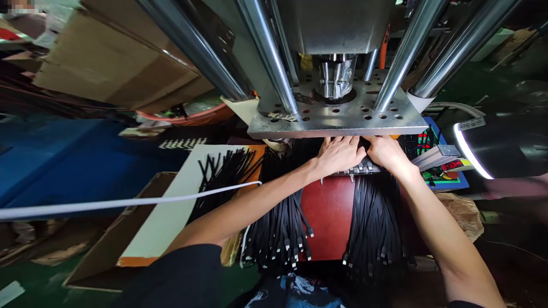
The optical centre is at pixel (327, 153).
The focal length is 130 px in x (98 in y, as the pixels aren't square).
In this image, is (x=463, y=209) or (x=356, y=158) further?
(x=463, y=209)

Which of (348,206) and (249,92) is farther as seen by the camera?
(348,206)

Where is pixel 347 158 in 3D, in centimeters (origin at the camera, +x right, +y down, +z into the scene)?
(4.1, 1.4, 28.0)

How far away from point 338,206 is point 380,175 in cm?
16.5

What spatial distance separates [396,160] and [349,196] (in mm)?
182

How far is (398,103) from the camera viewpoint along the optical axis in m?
0.235

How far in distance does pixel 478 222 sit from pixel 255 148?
3.240 ft

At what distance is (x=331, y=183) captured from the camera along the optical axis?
0.385 m

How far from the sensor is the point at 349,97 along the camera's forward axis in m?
0.264

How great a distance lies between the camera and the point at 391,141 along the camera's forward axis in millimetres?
300

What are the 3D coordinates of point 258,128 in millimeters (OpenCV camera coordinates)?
(-106, -51, 204)

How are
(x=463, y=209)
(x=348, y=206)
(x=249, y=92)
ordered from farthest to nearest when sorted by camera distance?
(x=463, y=209)
(x=348, y=206)
(x=249, y=92)

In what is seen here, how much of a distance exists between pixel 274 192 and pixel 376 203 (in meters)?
0.263

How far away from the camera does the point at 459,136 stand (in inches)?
5.37

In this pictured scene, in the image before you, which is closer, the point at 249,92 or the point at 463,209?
the point at 249,92

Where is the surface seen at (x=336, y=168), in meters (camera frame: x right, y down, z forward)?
(0.016, 0.039, 0.262)

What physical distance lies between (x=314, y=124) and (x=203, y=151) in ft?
1.386

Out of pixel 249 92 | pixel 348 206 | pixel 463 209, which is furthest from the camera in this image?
pixel 463 209

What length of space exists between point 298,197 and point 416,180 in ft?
0.934

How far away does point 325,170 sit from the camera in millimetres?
252

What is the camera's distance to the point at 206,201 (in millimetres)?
347

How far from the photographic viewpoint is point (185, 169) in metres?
0.413

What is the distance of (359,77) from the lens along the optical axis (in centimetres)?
28.6
